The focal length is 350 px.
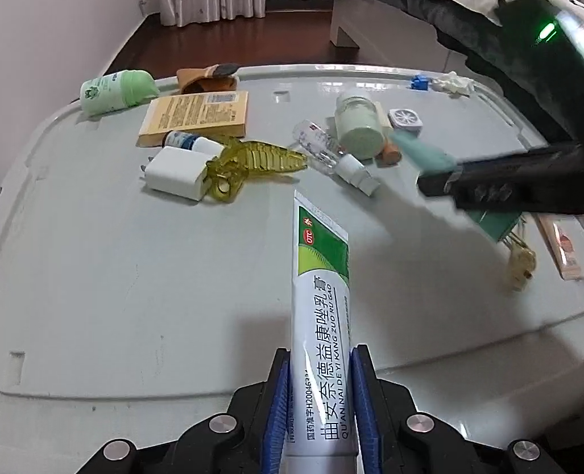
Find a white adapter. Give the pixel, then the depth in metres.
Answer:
(173, 173), 0.265 metres

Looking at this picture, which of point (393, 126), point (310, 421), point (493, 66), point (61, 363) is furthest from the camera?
point (493, 66)

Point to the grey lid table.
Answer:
(105, 281)

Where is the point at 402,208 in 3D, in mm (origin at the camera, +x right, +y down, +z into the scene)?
(87, -24, 269)

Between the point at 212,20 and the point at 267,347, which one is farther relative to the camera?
the point at 212,20

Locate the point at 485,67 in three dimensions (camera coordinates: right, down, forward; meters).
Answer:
(0.319, -0.303, 0.482)

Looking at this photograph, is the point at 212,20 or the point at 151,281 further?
the point at 212,20

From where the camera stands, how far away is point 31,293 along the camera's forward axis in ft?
0.699

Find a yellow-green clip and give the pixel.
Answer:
[253, 165]

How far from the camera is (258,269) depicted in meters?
0.230

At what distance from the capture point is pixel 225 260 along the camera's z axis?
23.5 centimetres

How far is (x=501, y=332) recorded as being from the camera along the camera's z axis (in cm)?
19.7

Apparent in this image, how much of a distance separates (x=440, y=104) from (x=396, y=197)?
0.195 metres

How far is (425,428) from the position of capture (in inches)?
2.62

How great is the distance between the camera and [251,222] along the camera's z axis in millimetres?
257

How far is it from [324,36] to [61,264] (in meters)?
1.671

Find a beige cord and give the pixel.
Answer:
(520, 267)

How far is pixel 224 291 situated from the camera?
0.219 metres

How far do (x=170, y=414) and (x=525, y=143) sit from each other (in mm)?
447

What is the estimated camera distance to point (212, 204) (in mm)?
270

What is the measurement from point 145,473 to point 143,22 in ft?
6.732
